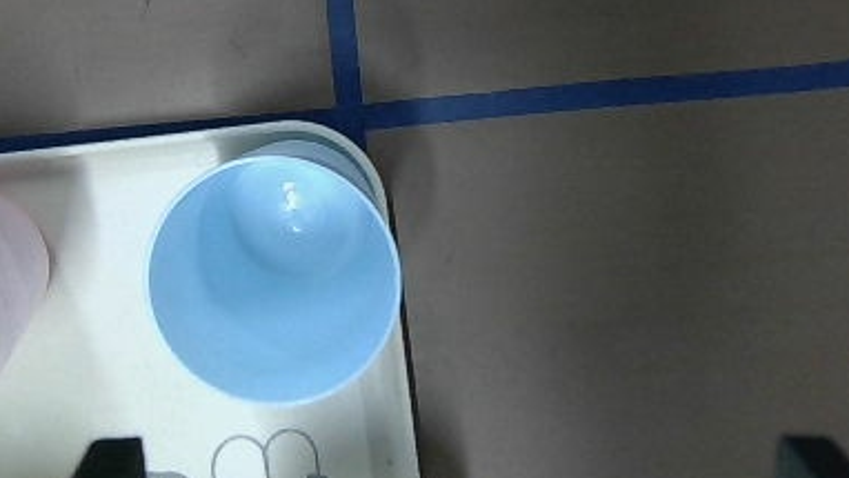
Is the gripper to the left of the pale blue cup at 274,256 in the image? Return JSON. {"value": false}
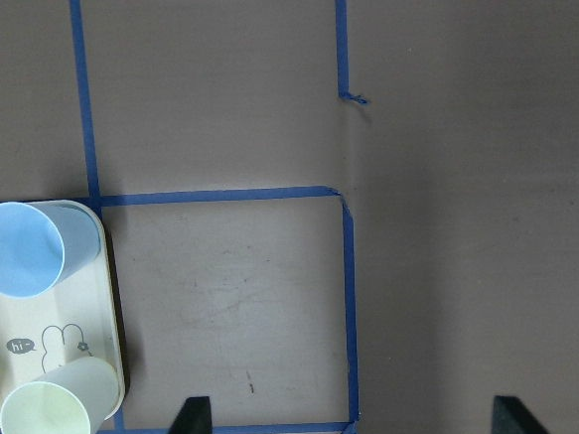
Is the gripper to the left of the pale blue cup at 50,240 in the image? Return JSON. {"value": false}
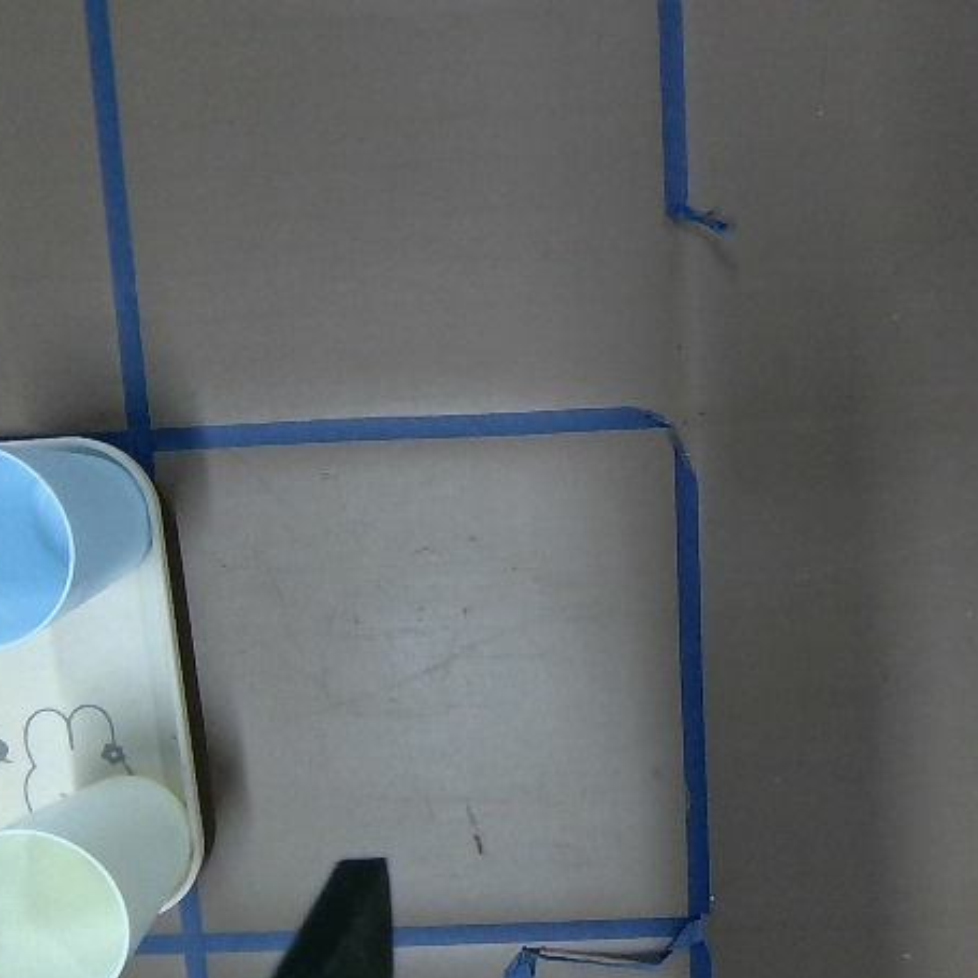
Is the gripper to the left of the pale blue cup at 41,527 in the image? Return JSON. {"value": false}
